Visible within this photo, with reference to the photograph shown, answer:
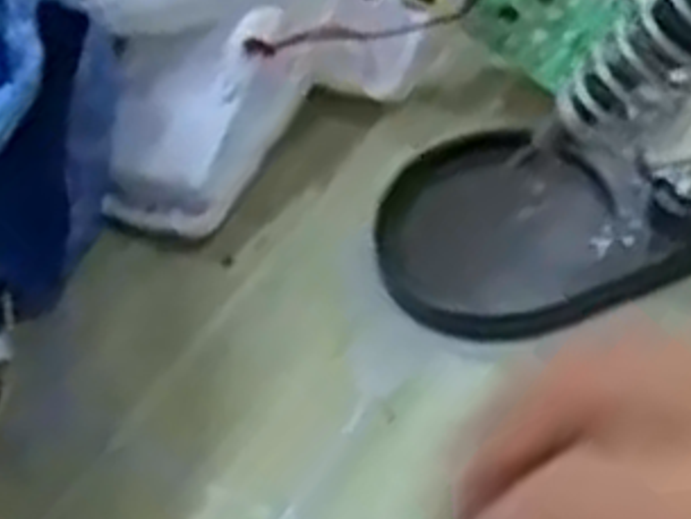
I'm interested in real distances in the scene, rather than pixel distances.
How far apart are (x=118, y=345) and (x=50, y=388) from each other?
21mm

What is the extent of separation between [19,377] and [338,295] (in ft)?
0.28

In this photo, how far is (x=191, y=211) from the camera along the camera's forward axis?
0.46m

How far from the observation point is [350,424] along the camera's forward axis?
0.42 m

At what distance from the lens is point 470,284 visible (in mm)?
433

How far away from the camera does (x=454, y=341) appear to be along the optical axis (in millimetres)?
423

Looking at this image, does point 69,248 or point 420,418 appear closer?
point 420,418

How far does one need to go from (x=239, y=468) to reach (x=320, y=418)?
2.5cm

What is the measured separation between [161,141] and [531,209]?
4.03 inches

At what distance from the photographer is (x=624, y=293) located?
1.389 feet

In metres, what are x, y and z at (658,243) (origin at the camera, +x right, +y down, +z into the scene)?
(0.082, -0.004, 0.425)

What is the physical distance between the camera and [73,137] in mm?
451

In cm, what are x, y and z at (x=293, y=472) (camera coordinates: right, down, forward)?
(-1.3, 5.4, 41.5)

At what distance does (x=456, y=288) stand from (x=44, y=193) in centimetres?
11.2

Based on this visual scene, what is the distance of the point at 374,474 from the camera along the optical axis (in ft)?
1.34

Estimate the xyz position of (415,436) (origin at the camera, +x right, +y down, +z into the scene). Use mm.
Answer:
(17, 44, 410)

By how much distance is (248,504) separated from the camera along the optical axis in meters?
0.40

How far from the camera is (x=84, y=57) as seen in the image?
44.9cm

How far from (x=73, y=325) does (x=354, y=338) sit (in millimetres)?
78
